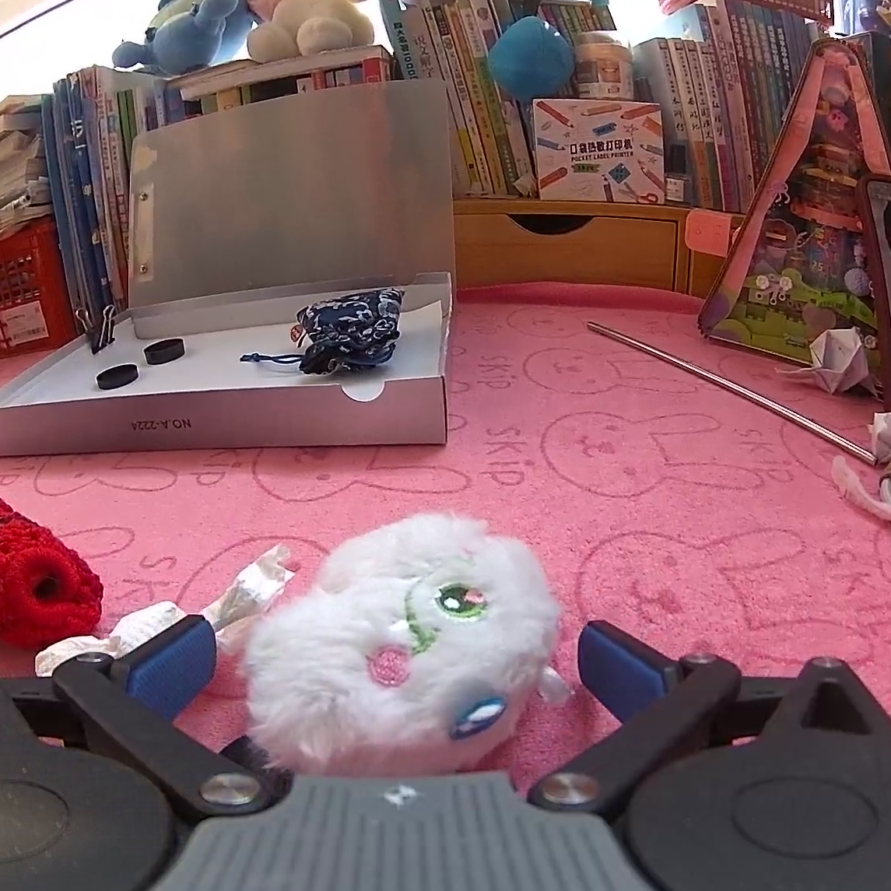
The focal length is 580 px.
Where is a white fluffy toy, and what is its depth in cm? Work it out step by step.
Pixel: (419, 646)
Edge pixels: (245, 667), (556, 629)
Size in the image = √((556 - 245)² + (667 - 629)²) = 313 px
Actual size ≈ 6.9 cm
Distance from the camera = focal length × actual size / size in the image = 580 × 6.9 / 313 = 12.8 cm
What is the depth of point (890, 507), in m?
0.186
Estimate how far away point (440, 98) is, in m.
0.409
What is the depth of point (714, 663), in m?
0.084
